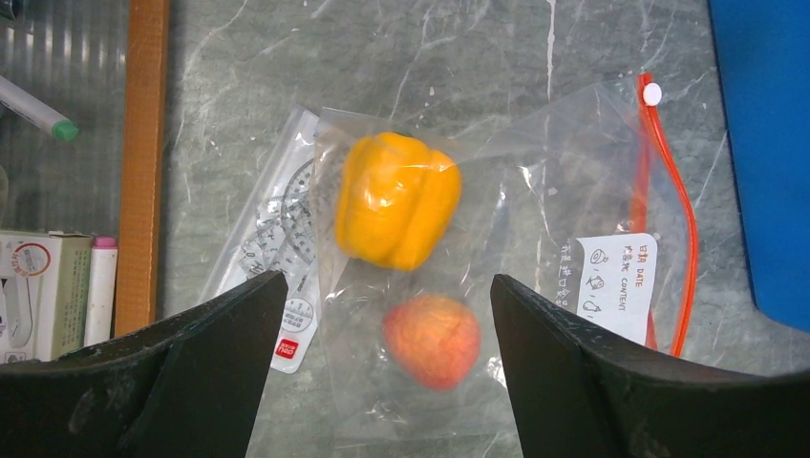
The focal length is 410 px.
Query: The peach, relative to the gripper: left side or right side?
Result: Right.
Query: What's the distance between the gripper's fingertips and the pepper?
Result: 0.102m.
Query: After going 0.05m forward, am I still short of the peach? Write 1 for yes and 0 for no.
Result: 0
